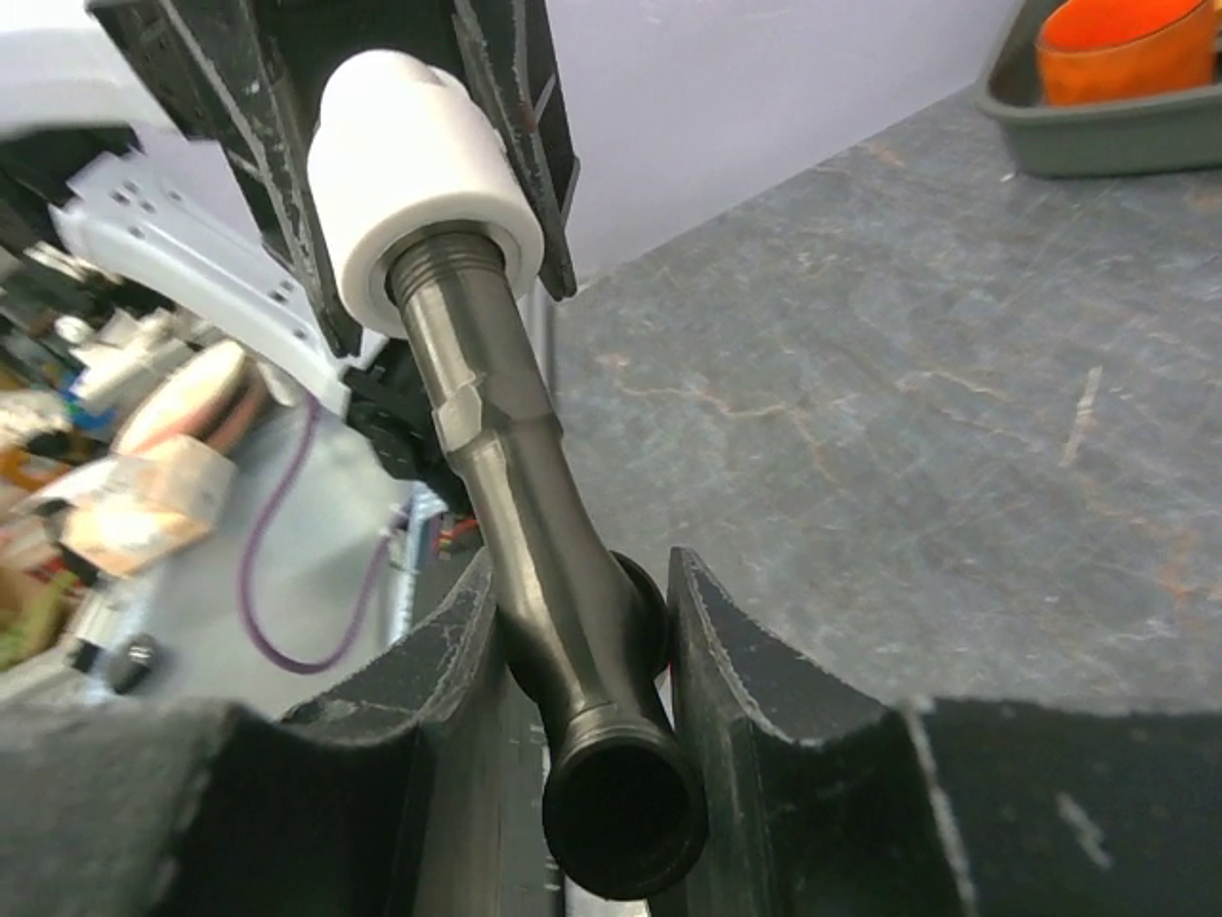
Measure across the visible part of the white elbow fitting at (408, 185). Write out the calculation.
Actual size ≈ 3.5 cm
Edge pixels: (320, 217), (503, 151)
Size in pixels = √((503 − 320)² + (217 − 151)²) = 195 px
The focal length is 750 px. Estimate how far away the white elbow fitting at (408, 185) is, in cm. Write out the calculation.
Distance from the camera = focal length × actual size / size in pixels = 750 × 3.5 / 195 = 13.5 cm
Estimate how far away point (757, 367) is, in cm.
52.6
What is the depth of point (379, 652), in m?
0.532
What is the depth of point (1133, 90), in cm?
42.9
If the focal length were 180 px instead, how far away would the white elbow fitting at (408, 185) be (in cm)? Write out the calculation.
Distance from the camera = focal length × actual size / size in pixels = 180 × 3.5 / 195 = 3.2 cm
